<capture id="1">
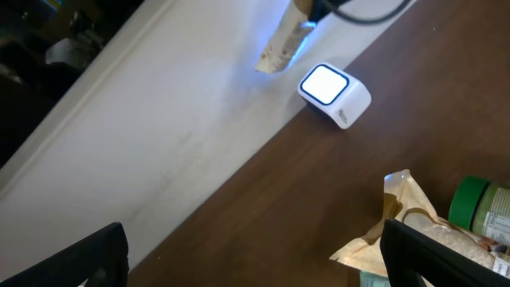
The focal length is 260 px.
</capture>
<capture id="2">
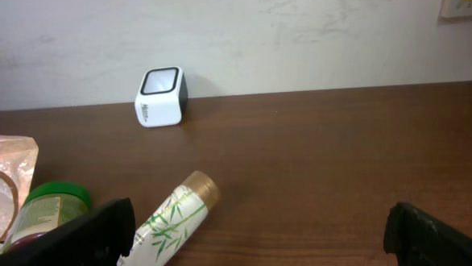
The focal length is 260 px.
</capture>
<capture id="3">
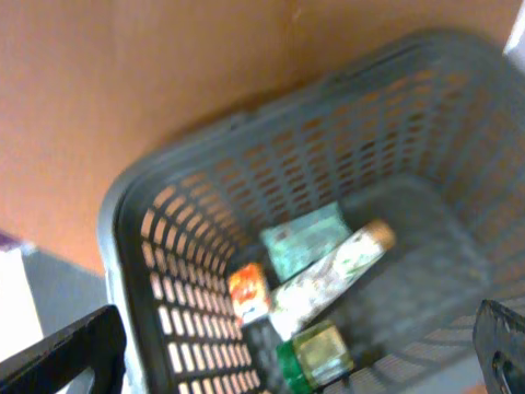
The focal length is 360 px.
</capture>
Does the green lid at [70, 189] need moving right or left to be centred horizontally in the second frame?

Right.

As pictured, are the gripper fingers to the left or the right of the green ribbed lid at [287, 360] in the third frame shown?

Right.

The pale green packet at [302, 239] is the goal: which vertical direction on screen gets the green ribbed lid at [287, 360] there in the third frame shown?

Up.

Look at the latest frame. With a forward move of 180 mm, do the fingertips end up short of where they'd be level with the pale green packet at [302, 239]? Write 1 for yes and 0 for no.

1

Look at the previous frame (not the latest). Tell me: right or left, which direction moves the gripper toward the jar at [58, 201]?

Left.

